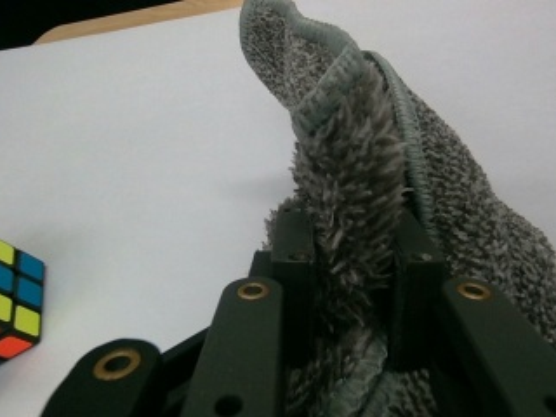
point x=106, y=23 observed depth (centimetres): 51.4
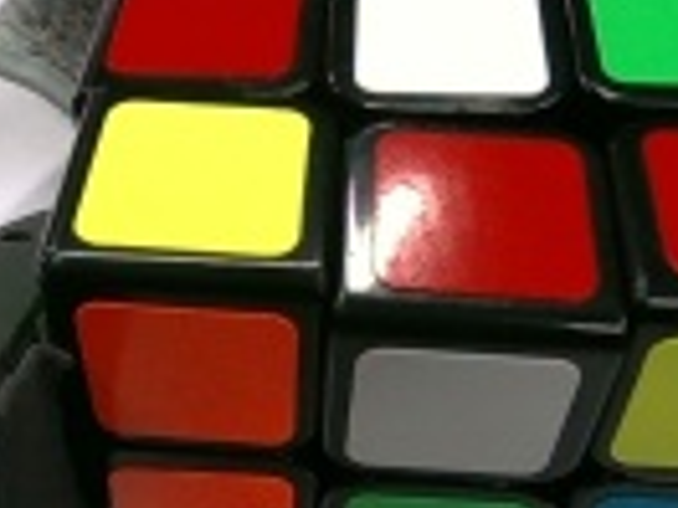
point x=418, y=43 observed depth (centimetres): 8.7
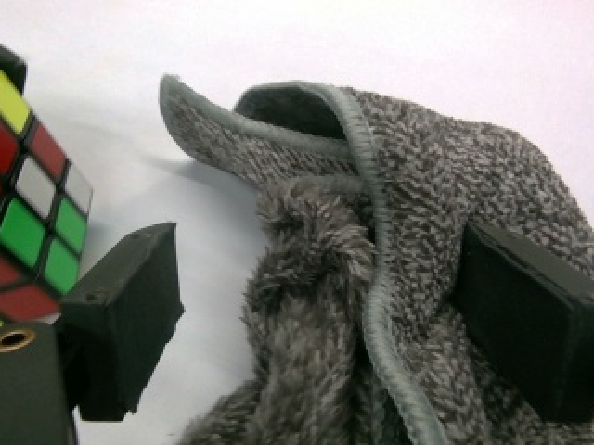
point x=58, y=253 observed depth (centimetres): 12.9
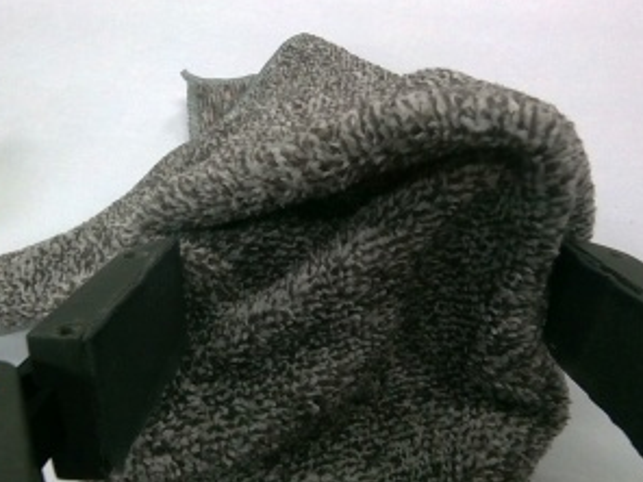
point x=66, y=31 observed depth (centimetres): 28.8
